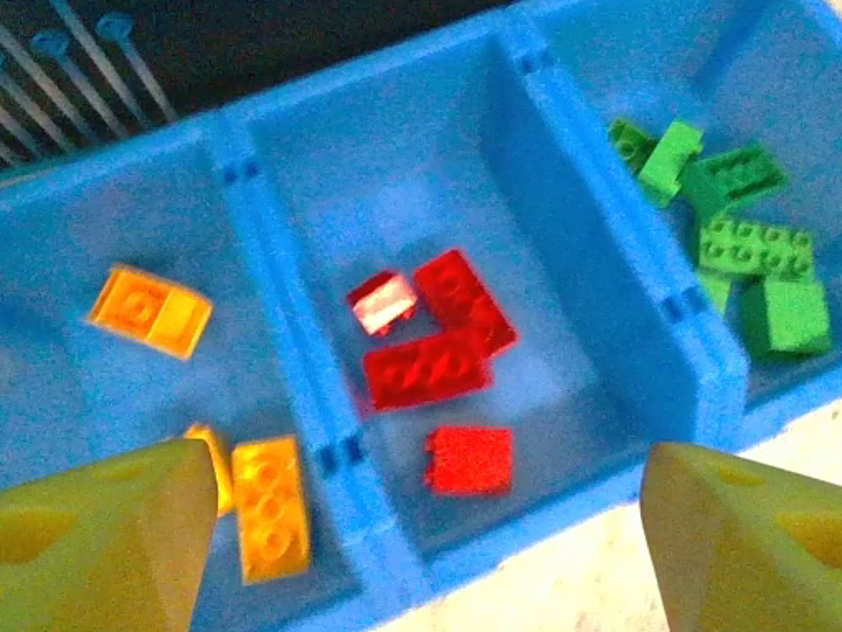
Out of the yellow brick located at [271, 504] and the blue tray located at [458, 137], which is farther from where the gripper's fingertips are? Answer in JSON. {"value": "blue tray"}
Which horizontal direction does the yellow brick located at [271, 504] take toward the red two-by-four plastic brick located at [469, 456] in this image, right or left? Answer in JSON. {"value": "right"}
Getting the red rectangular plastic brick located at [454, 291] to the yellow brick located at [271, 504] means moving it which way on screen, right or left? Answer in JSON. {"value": "left"}
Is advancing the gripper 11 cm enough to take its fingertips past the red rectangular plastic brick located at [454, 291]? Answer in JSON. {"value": false}
